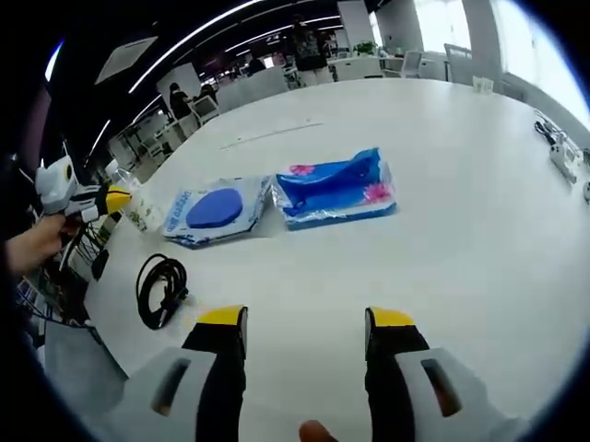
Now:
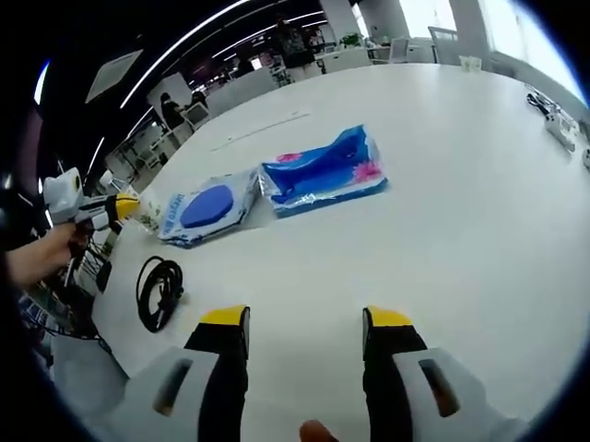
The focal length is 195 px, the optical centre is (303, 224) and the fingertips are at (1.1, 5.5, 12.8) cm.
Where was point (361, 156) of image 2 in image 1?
[373, 176]
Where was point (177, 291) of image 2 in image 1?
[182, 292]
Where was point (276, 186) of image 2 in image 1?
[287, 198]
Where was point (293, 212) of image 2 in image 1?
[304, 226]
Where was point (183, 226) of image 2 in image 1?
[189, 226]
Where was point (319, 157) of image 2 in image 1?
[333, 175]
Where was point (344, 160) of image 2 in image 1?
[356, 179]
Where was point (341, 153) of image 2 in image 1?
[354, 172]
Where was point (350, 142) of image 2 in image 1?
[364, 163]
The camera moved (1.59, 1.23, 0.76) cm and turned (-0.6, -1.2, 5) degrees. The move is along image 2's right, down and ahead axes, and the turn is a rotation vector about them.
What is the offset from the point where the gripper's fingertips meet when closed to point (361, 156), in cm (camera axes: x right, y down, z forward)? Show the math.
Match in image 1: (373, 176)
Lens distortion: small
Corrected for the turn = (373, 176) rotated by (0.6, 1.2, -5) degrees = (373, 167)
Shift in x = 373 - 361 = 12 px
Pixels from centre = 373 - 303 = 70 px
Depth = (focal length * move right - pixels from centre * move ahead) / shift = (195 * 1.59 - 70 * 0.76) / 12 = (310.05 - 53.2) / 12 = 256.85 / 12 = 21.4 cm
Right of the camera ≈ 6.9 cm
Down from the camera ≈ -8.1 cm
From the fingertips = (right, down, depth) - fingertips = (6.9, -8.1, 21.4) - (1.1, 5.5, 12.8) = (5.8, -13.6, 8.6) cm
Between the fingers? no
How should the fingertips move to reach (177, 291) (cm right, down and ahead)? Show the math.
Match in image 1: (182, 292)
Lens distortion: too large to triangulate
Depth by eye ≈ 18.2 cm
Right of the camera ≈ -14.7 cm
Down from the camera ≈ 7.8 cm
From the fingertips = (right, down, depth) - fingertips = (-14.7, 7.8, 18.2) - (1.1, 5.5, 12.8) = (-15.8, 2.3, 5.4) cm
Between the fingers? no
